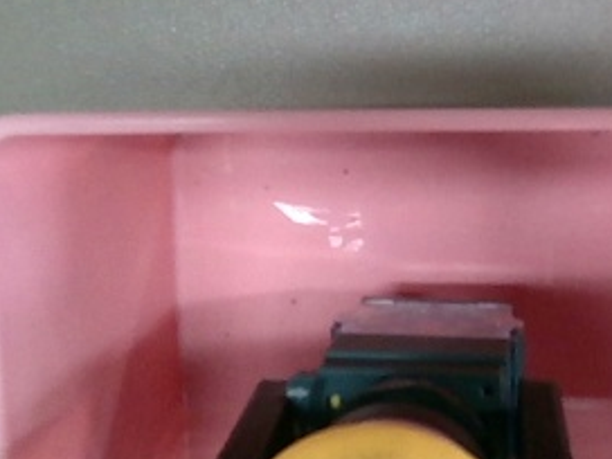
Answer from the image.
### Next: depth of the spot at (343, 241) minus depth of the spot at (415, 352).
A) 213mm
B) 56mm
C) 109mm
B

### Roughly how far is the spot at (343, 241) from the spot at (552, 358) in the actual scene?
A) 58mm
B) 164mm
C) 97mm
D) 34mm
A

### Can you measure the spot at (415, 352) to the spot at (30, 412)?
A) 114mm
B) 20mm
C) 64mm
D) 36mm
C

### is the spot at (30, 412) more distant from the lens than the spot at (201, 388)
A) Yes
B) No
B

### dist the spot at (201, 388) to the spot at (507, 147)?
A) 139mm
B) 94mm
B

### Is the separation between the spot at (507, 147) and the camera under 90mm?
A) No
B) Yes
A

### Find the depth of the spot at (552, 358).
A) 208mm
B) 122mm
A

